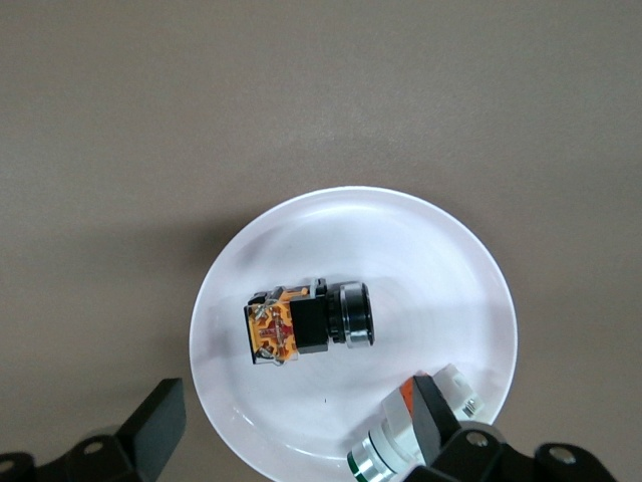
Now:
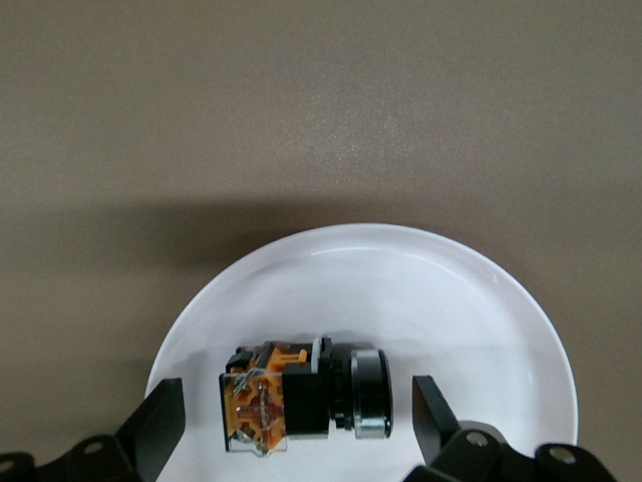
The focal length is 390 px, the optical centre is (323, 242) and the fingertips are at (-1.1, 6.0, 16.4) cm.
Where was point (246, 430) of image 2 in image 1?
[266, 347]
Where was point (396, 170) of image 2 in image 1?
[364, 147]
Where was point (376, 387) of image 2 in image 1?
[360, 309]
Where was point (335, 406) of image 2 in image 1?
[330, 323]
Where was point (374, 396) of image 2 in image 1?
[358, 314]
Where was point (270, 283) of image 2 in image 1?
[276, 240]
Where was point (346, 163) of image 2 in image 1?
[325, 145]
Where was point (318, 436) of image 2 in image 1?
[320, 348]
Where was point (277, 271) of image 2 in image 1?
[279, 231]
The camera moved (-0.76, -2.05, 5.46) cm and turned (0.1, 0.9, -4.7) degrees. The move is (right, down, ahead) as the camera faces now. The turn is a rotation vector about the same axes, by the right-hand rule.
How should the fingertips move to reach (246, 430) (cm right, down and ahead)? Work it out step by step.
In image 1: (266, 347)
Lens distortion: small
Without the rotation = (266, 347) rotated by (-0.1, -0.9, 4.7) degrees = (251, 343)
Disparity in y = 343 - 430 = -87 px
Pixels from centre = 343 - 242 = 101 px
Depth = (focal length * move down - pixels from centre * move ahead) / disparity = (390 * (-2.05) - 101 * 5.46) / (-87) = (-799.5 - 551.46) / (-87) = -1350.96 / (-87) = 15.5 cm
Right of the camera = (x - centre x) * depth / focal length = (246 - 323) * 15.5 / 390 = -3.1 cm
Down from the camera = (y - centre y) * depth / focal length = (430 - 242) * 15.5 / 390 = 7.5 cm
From the fingertips = (right, down, depth) - fingertips = (-3.1, 7.5, 15.5) - (-1.1, 6.0, 16.4) = (-2.0, 1.5, -0.9) cm
If I closed now, would that point be between the fingertips? maybe
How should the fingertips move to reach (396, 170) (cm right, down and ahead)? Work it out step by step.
In image 1: (364, 147)
Lens distortion: small
Without the rotation = (364, 147) rotated by (-0.1, -0.9, 4.7) degrees = (365, 151)
Disparity in x = 365 - 396 = -31 px
Pixels from centre = 365 - 323 = 42 px
Depth = (focal length * move right - pixels from centre * move ahead) / disparity = (390 * (-0.76) - 42 * 5.46) / (-31) = (-296.4 - 229.32) / (-31) = -525.72 / (-31) = 17.0 cm
Right of the camera = (x - centre x) * depth / focal length = (396 - 323) * 17.0 / 390 = 3.2 cm
Down from the camera = (y - centre y) * depth / focal length = (170 - 242) * 17.0 / 390 = -3.1 cm
From the fingertips = (right, down, depth) - fingertips = (3.2, -3.1, 17.0) - (-1.1, 6.0, 16.4) = (4.3, -9.1, 0.6) cm
If I closed now, would that point be between the fingertips? no
